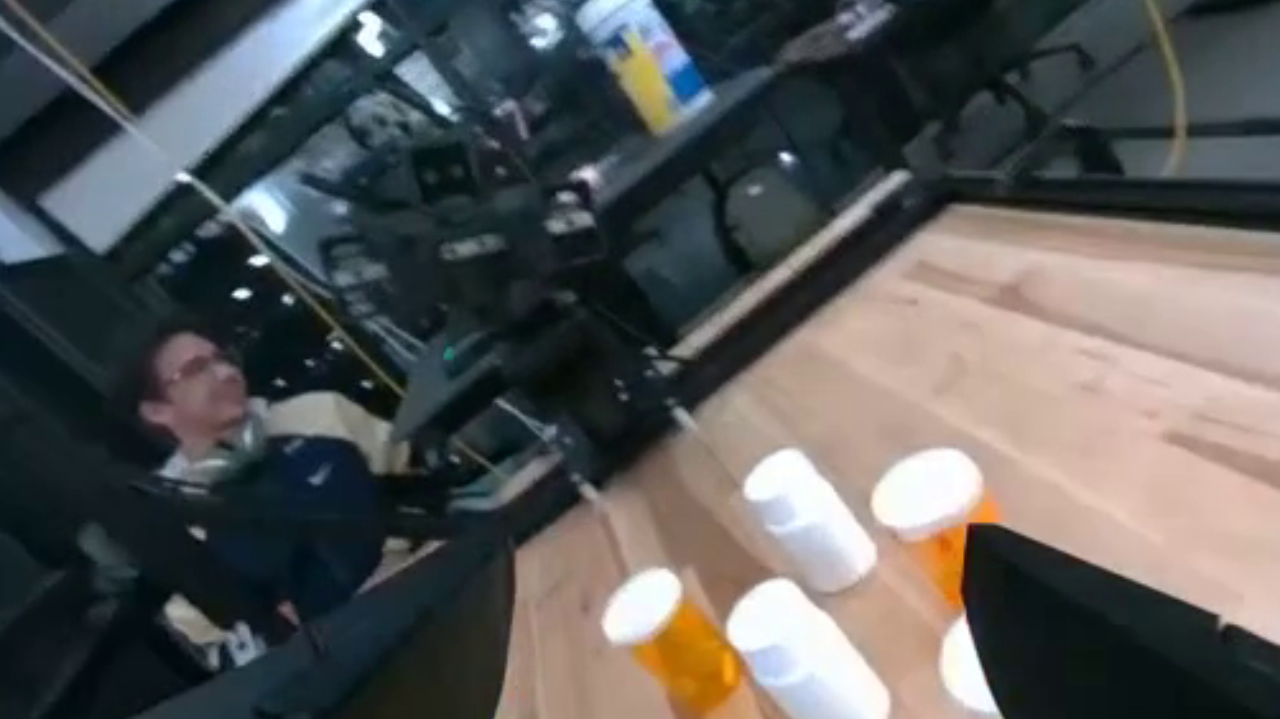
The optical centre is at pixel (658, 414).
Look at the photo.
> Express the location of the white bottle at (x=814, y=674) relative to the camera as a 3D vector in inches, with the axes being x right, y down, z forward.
(2.3, 4.1, 12.9)
